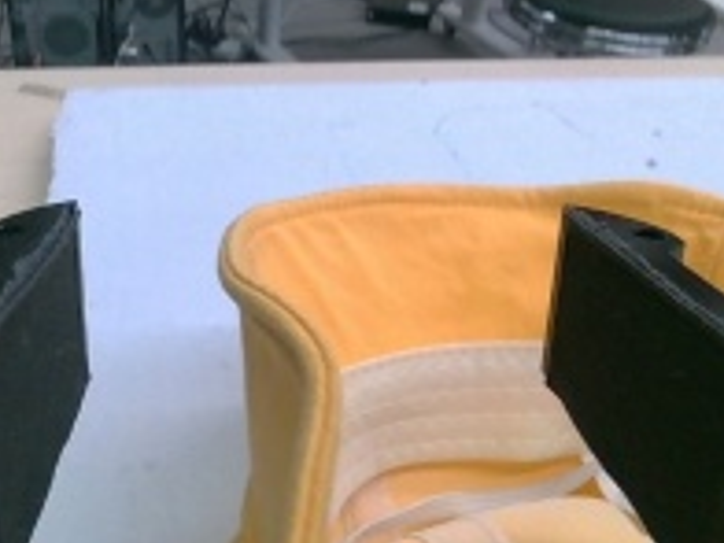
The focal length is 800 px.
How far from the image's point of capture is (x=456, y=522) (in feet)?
0.580

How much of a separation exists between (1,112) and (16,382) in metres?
0.374

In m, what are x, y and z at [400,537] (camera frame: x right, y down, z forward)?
(0.007, 0.056, 0.176)

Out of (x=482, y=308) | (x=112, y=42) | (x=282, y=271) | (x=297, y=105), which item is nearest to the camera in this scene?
(x=282, y=271)

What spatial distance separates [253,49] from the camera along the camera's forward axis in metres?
1.934

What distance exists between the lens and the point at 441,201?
0.676 feet

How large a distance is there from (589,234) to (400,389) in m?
0.102

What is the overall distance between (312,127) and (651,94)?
193 mm

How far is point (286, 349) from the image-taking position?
11.2 cm

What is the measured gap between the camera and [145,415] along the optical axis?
0.234 meters

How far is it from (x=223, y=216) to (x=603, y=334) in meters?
0.234

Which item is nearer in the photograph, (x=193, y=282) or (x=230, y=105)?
(x=193, y=282)

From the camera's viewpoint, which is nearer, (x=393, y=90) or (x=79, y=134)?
(x=79, y=134)

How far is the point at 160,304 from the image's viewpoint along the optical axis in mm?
272

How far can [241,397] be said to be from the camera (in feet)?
0.800

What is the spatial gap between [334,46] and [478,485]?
2.031 metres

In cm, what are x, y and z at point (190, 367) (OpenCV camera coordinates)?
(-5.5, 3.1, 25.1)

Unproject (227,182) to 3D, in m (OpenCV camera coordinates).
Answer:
(-0.058, -0.038, 0.337)

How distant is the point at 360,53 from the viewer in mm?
2114

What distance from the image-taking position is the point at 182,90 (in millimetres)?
403

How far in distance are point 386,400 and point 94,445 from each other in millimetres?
87

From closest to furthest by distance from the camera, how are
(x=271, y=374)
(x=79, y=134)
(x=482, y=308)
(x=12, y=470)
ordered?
(x=12, y=470) → (x=271, y=374) → (x=482, y=308) → (x=79, y=134)

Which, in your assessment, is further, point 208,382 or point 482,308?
point 208,382
